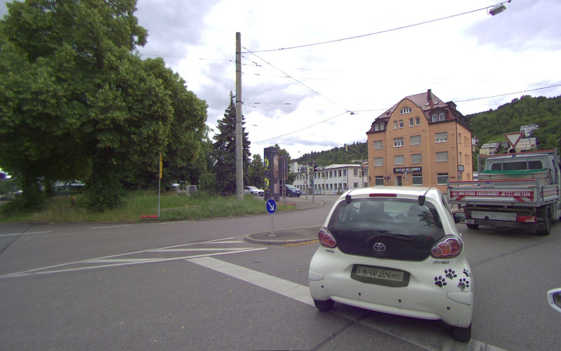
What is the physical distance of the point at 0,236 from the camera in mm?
9171

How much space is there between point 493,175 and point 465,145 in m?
53.7

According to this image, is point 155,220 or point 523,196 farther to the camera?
point 155,220

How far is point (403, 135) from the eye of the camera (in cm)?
5253

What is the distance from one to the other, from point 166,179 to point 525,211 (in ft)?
112

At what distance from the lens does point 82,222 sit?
1377cm

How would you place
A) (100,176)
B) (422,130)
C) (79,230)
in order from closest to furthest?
(79,230) < (100,176) < (422,130)

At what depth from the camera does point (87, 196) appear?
16.3 m

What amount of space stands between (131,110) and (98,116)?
164 cm

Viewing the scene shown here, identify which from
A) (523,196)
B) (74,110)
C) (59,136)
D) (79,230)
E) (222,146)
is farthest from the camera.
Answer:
(222,146)

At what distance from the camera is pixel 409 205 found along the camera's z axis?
3.02 metres

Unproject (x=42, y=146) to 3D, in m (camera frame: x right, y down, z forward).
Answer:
(-14.50, -1.83, 17.36)

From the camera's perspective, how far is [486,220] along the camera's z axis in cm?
795

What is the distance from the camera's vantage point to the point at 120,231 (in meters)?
9.95

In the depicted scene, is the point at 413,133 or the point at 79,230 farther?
the point at 413,133

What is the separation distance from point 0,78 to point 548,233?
20.7 meters

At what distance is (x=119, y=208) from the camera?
51.6 feet

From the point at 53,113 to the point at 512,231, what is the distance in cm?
1989

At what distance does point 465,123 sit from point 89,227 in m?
64.5

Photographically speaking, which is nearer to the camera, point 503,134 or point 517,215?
point 517,215

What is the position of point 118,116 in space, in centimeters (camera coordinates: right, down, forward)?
(-798, -283, 1394)

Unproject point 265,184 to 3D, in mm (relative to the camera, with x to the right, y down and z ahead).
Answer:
(-1583, 616, 26636)

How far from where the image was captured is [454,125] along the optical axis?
48353mm
